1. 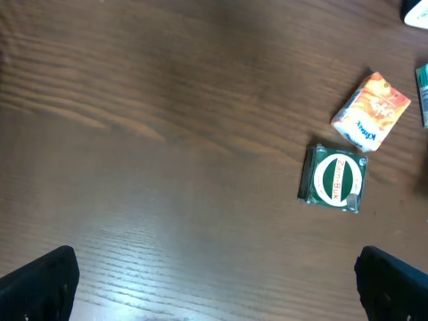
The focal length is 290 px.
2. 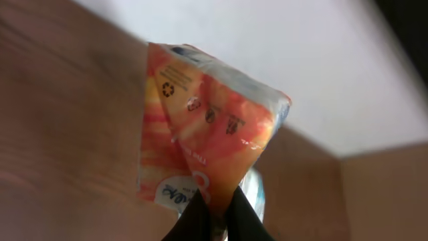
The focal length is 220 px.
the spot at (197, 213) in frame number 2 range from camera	6.7 cm
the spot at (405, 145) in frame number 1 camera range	35.1 cm
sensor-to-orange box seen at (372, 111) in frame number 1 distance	31.6 cm
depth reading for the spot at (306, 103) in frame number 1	33.7 cm
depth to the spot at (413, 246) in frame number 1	34.6 cm
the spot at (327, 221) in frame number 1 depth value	33.3 cm
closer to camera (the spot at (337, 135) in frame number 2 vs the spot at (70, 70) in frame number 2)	the spot at (70, 70) in frame number 2
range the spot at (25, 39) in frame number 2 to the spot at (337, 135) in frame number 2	99.0 cm
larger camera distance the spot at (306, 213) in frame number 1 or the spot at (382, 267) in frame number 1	the spot at (306, 213) in frame number 1
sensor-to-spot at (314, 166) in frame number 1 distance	30.9 cm
